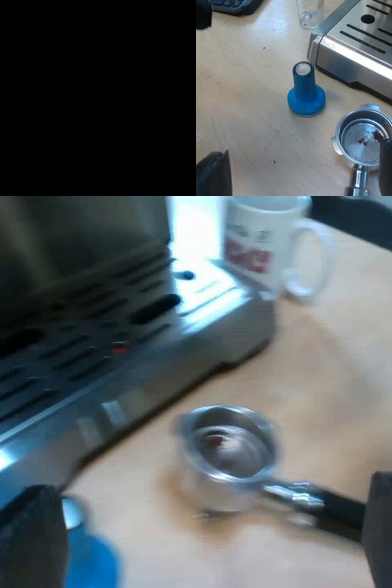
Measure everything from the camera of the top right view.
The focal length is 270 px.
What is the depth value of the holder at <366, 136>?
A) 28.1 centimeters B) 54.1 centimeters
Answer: A
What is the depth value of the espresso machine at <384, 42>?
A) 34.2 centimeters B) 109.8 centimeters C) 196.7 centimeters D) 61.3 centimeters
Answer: A
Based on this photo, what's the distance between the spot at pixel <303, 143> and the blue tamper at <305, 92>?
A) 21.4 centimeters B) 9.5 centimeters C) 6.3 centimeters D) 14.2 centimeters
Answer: C
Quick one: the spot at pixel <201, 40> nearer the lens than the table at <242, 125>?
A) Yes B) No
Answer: B
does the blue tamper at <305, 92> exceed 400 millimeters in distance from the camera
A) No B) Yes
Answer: A
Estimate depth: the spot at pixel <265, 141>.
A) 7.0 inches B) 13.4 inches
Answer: B
